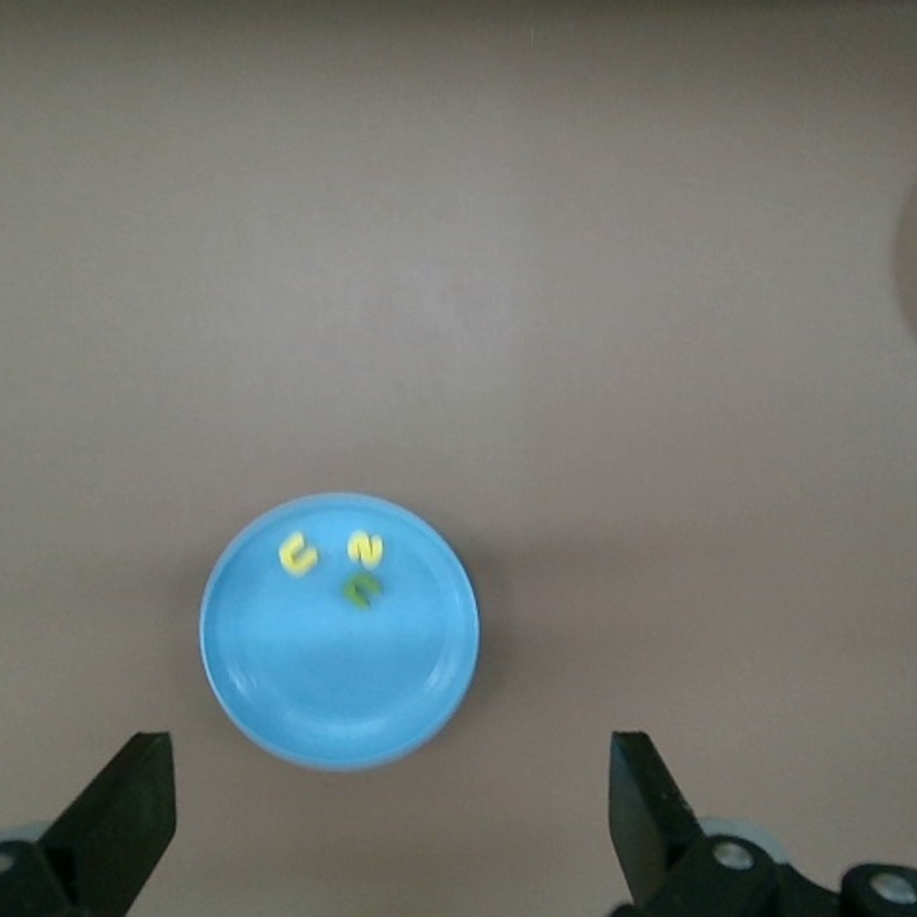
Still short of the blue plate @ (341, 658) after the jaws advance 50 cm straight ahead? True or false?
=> false
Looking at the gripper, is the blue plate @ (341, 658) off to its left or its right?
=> left
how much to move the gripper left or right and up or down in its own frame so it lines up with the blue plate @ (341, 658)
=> left 6.5 cm and down 11.3 cm
